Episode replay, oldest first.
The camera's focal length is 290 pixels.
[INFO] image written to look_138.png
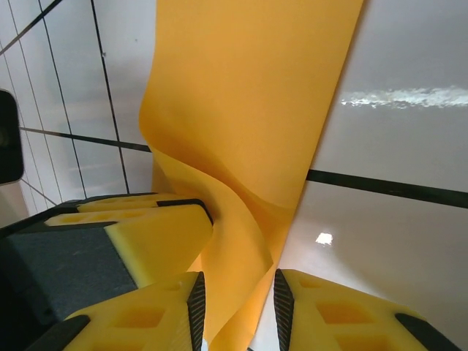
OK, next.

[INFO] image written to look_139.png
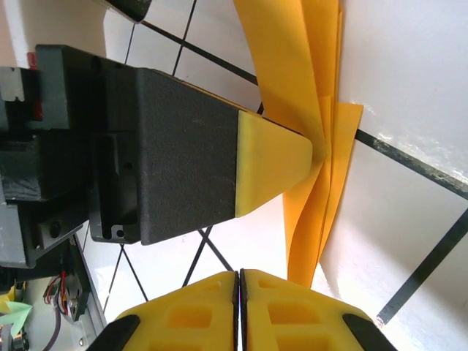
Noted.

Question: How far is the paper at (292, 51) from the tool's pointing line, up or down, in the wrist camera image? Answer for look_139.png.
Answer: 0.066 m up.

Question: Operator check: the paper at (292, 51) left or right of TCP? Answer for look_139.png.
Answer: Right.

